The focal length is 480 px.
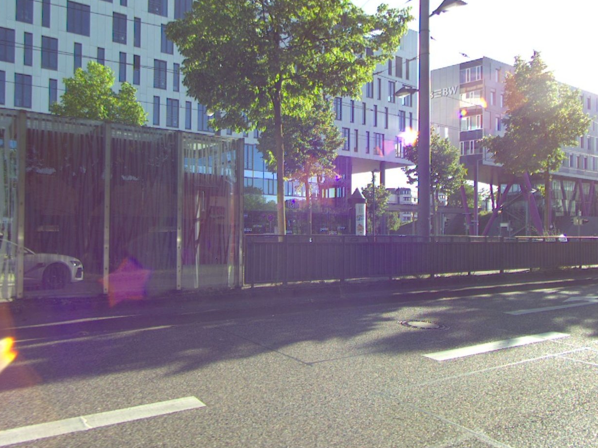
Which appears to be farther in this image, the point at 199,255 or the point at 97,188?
the point at 199,255

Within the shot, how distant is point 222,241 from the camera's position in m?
8.54

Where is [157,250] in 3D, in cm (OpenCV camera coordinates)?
(-236, 41, 778)

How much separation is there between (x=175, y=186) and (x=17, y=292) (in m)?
2.82

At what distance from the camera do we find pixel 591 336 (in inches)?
293

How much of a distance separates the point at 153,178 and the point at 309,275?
3.59m

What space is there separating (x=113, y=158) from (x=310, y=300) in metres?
4.12

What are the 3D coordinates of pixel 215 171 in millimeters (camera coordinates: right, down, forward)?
(-1489, -904, 8458)

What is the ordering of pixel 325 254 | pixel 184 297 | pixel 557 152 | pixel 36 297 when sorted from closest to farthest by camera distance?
pixel 36 297 < pixel 184 297 < pixel 325 254 < pixel 557 152

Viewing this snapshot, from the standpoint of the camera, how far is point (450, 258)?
1238 centimetres

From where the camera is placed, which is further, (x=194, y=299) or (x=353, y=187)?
(x=353, y=187)

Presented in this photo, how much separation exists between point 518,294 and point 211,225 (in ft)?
23.7

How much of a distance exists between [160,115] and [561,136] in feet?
124

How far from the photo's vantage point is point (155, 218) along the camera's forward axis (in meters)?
7.73

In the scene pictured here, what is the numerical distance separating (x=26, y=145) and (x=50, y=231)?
4.03 ft

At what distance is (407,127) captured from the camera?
68421 mm

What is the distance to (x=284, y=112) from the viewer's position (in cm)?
1087

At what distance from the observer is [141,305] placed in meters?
7.30

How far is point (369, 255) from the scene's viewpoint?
34.9ft

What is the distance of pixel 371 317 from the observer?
8.08 meters

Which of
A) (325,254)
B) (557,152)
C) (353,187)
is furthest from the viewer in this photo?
(353,187)

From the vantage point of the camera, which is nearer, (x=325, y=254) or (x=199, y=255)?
(x=199, y=255)

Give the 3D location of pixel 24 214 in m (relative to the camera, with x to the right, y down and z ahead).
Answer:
(-3.94, -0.12, 6.54)
